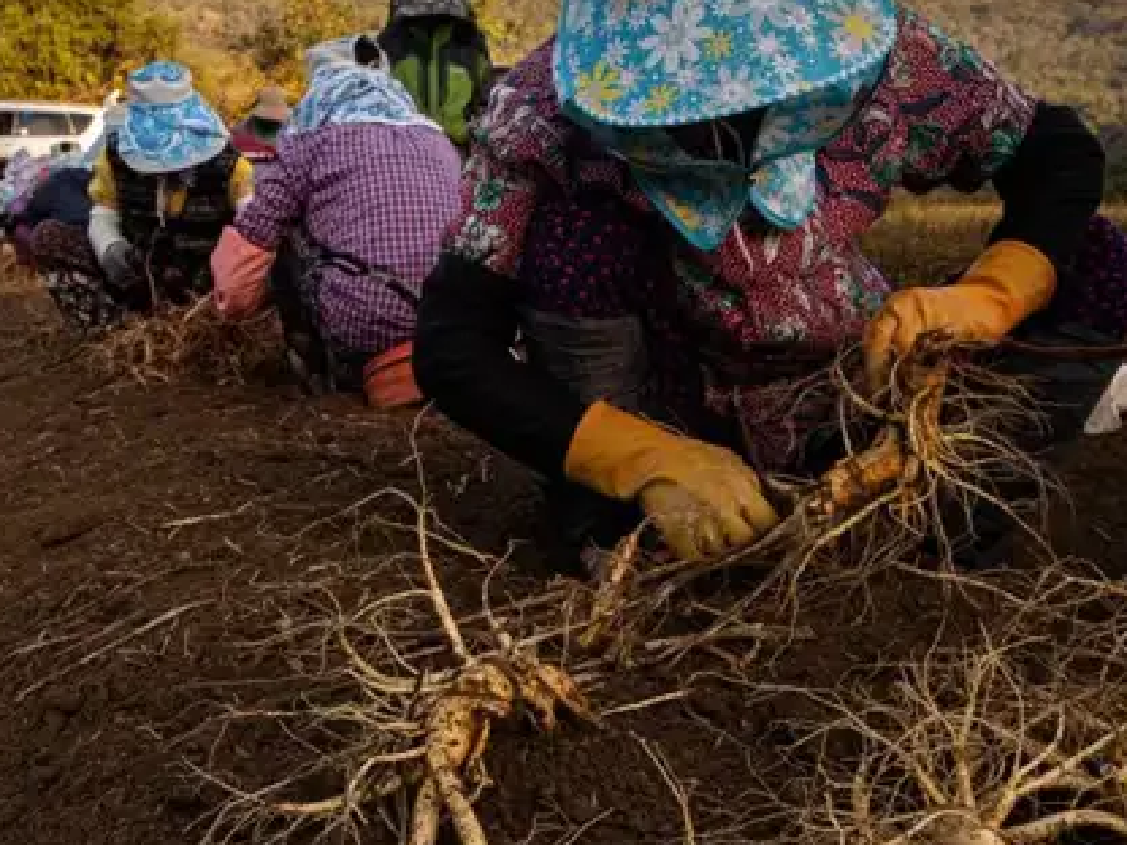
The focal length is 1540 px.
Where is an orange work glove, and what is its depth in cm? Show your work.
Position in the image: (670, 483)
Endpoints: (575, 431), (765, 532)
Span in pixels = sqrt((765 - 575)**2 + (532 - 431)**2) = 215 px
Actual span ~ 20.2 cm
Distance from the camera = focal length * actual span / span in pixels = 1540 * 20.2 / 215 = 144.7 cm
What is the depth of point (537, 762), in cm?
126.9
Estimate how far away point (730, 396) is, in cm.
167.0
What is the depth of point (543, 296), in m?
1.65
